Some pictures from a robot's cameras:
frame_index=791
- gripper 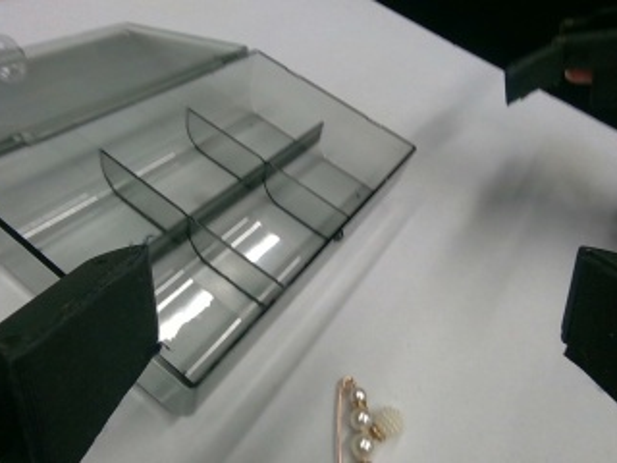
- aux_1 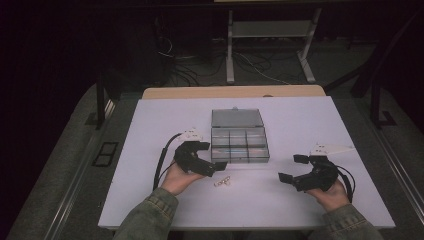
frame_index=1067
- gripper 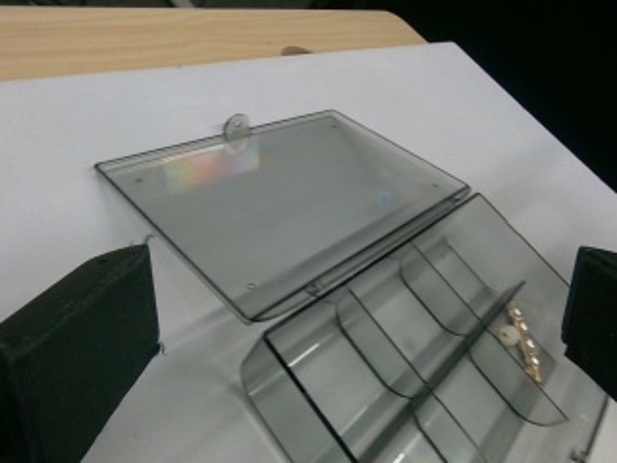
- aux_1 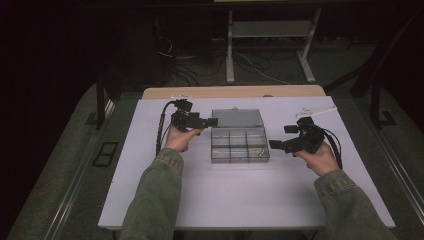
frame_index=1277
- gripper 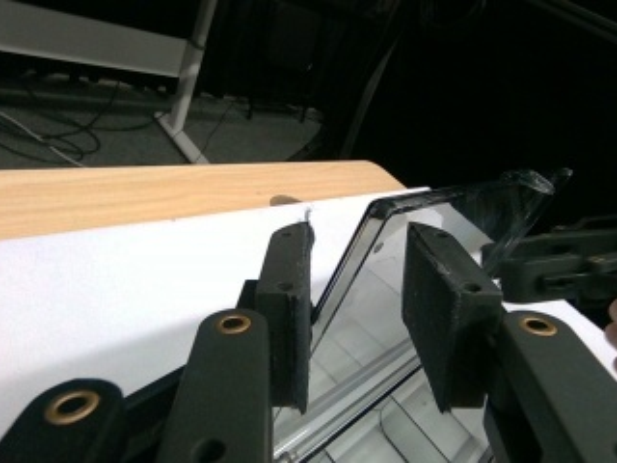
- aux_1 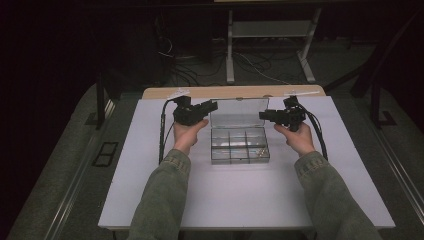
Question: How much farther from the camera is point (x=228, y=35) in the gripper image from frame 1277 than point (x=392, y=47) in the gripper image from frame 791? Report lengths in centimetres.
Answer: 161.6 cm

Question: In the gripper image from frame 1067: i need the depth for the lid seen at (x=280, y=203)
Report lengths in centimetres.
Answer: 25.3 cm

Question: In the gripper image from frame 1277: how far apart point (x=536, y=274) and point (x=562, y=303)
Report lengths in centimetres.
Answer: 33.1 cm

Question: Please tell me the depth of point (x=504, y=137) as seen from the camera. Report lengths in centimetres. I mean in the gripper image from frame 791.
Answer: 37.4 cm

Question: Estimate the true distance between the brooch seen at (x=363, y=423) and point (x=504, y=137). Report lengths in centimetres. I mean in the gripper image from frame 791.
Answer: 30.3 cm

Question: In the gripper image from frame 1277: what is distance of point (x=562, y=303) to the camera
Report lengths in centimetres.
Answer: 48.5 cm

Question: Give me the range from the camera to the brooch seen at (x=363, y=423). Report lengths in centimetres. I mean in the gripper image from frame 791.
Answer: 17.4 cm

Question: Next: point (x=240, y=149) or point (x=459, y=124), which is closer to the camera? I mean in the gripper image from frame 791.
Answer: point (x=240, y=149)

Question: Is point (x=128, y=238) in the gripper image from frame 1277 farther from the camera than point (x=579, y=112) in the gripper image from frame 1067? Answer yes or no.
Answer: no

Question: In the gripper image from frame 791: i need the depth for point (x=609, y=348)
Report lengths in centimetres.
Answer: 7.3 cm

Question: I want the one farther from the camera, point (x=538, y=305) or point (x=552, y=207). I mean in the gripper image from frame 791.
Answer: point (x=552, y=207)

